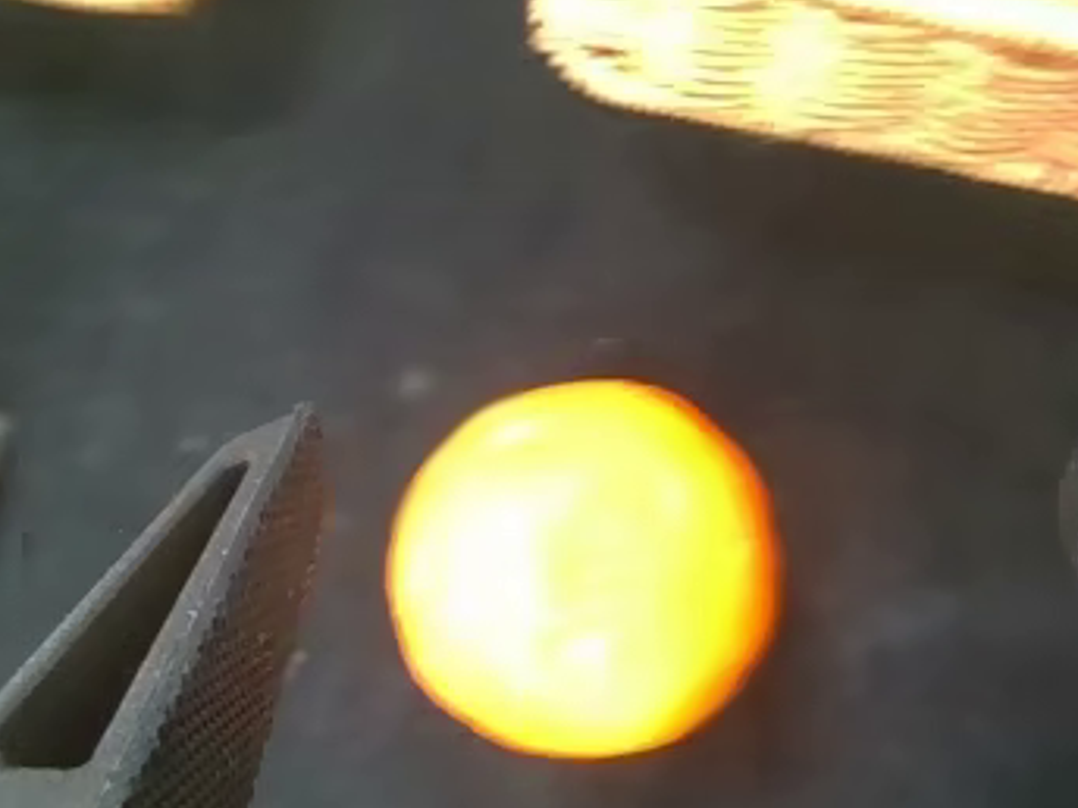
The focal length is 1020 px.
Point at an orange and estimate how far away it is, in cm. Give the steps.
Pixel: (584, 568)
Opposite edges: (387, 569), (778, 569)
Span in the image = 778 - 387 = 391 px
Real span ~ 6.9 cm
Depth = focal length * real span / span in the image = 1020 * 6.9 / 391 = 18.0 cm
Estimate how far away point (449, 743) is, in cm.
23.4
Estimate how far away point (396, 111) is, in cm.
23.9
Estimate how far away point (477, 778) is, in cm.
23.4
